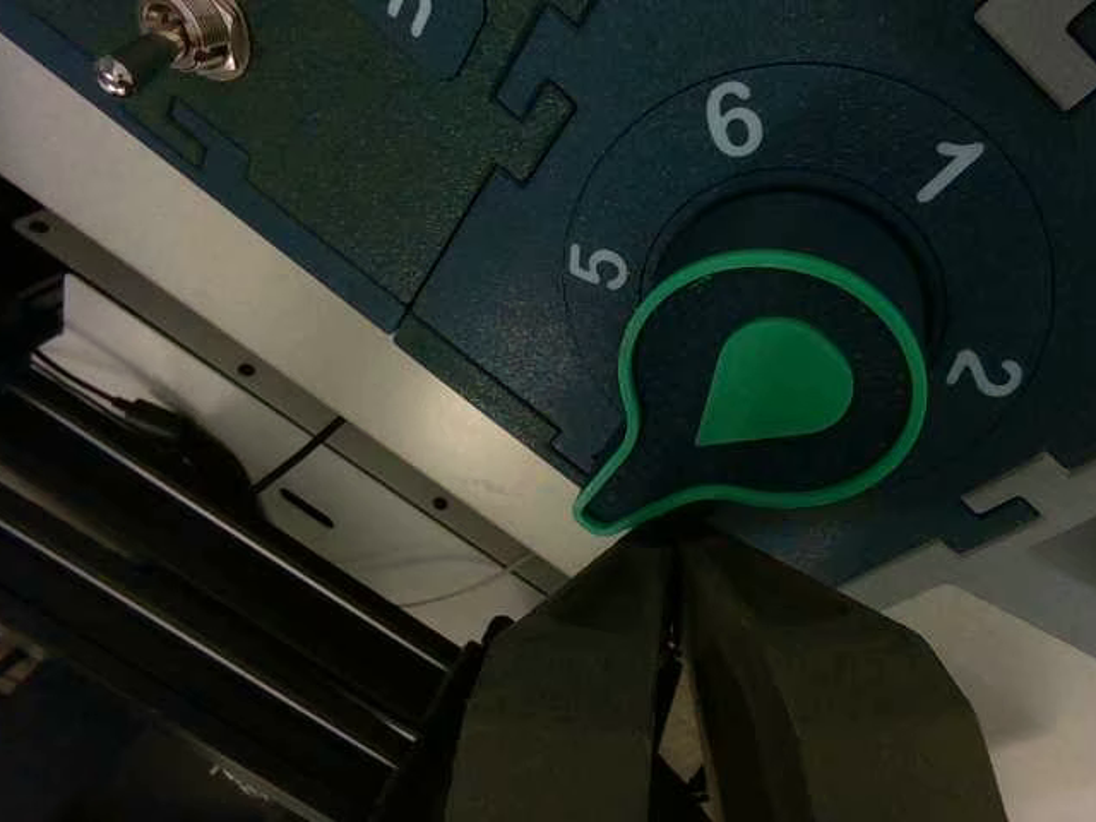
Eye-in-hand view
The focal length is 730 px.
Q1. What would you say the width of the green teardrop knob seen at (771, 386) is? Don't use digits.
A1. Forty millimetres

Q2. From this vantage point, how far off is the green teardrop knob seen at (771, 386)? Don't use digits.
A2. Ninety-five millimetres

